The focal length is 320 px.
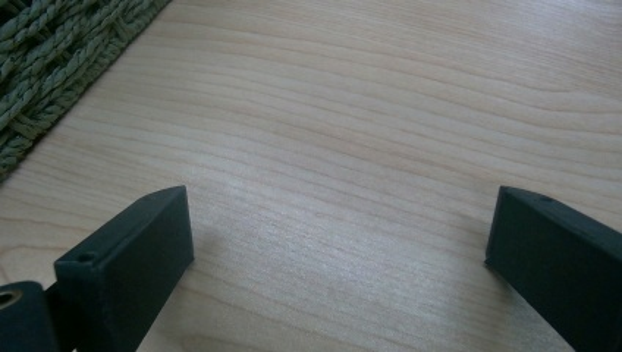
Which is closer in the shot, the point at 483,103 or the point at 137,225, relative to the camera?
the point at 137,225

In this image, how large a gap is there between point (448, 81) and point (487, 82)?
0.053 feet

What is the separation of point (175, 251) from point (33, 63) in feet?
0.293

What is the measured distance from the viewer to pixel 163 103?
0.127 meters

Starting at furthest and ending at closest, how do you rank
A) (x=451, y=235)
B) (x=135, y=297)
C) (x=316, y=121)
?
1. (x=316, y=121)
2. (x=451, y=235)
3. (x=135, y=297)

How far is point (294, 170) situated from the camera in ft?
0.369

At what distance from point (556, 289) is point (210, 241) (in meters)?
0.090

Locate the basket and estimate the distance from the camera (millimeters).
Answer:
(50, 66), 114 millimeters

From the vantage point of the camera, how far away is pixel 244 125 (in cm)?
12.2

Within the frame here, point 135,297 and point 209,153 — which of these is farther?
point 209,153

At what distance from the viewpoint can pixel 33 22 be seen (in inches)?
4.12

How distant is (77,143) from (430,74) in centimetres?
14.2

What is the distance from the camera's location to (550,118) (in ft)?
0.398

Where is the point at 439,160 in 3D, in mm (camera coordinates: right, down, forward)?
(46, -5, 113)

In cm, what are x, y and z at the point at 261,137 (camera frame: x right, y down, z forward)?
(-1.8, -1.4, 11.9)

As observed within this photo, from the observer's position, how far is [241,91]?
12.9cm

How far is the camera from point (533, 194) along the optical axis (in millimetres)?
76

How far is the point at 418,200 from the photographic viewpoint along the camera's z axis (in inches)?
4.20
